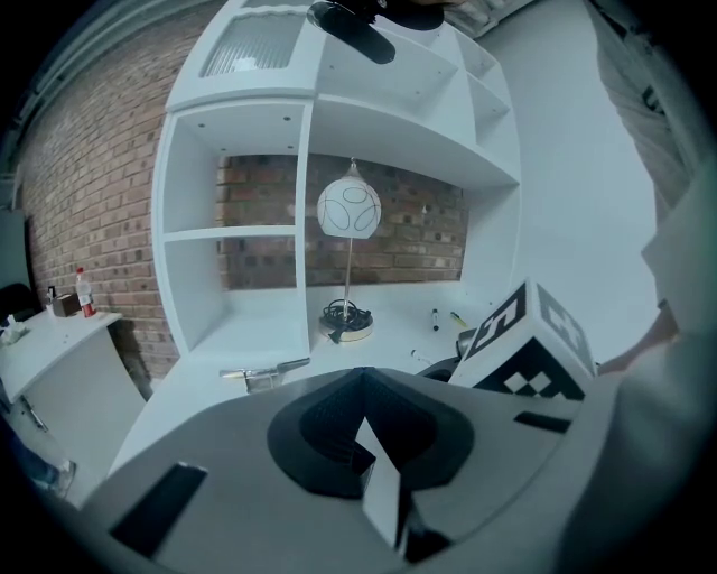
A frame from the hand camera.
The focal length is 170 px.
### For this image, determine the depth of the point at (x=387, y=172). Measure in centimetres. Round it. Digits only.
57

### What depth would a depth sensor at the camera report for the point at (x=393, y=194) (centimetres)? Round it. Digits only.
61

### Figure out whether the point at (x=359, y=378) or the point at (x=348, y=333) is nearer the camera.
point at (x=359, y=378)

